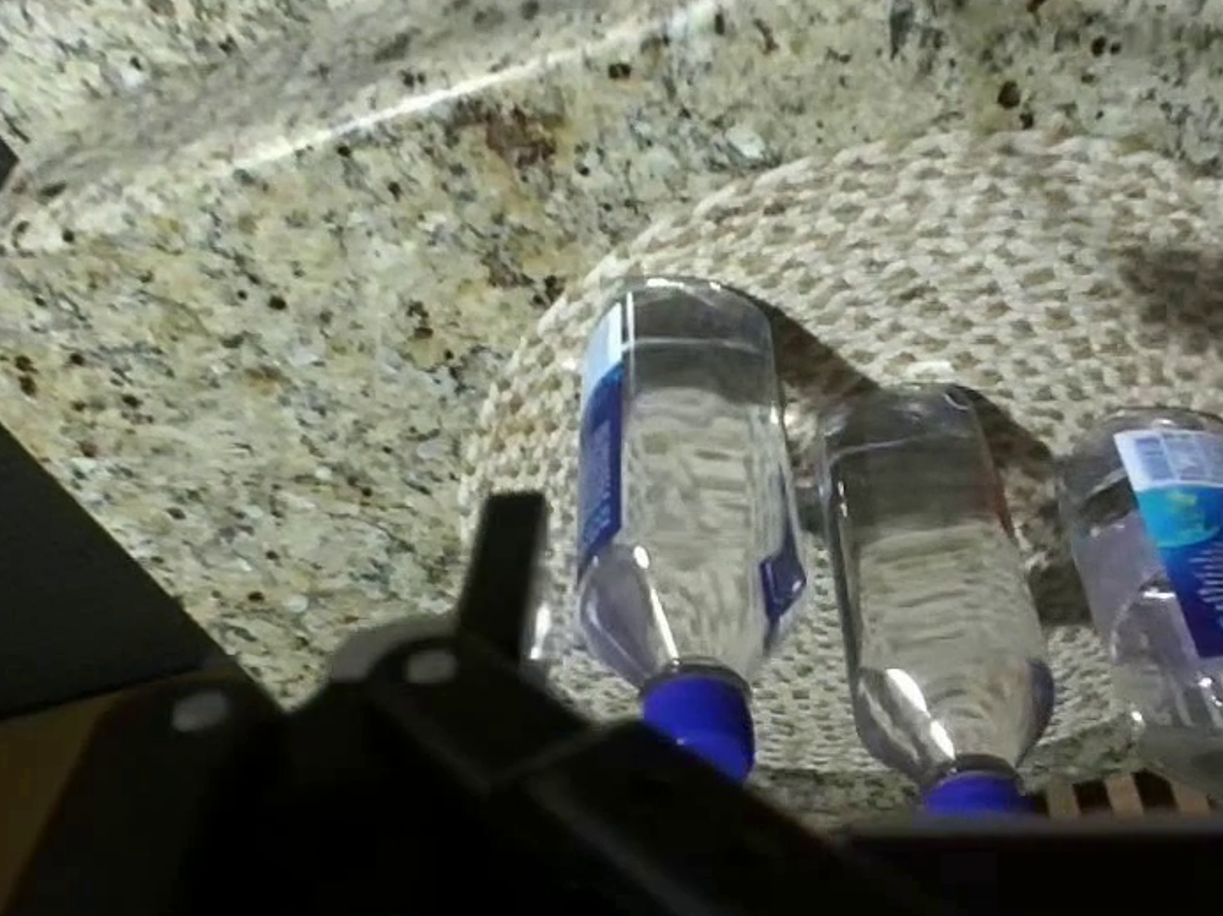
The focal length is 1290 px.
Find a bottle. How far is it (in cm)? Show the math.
Pixel: (936, 602)
Edges: (842, 615), (1029, 588)
Size in pixels = sqrt((1029 - 842)^2 + (615 - 588)^2) = 189 px
Actual size: about 6.5 cm
Distance = focal length * actual size / size in pixels = 1290 * 6.5 / 189 = 44.4 cm
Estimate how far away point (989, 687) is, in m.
0.410
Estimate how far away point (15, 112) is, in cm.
54.6
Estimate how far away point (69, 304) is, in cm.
46.7
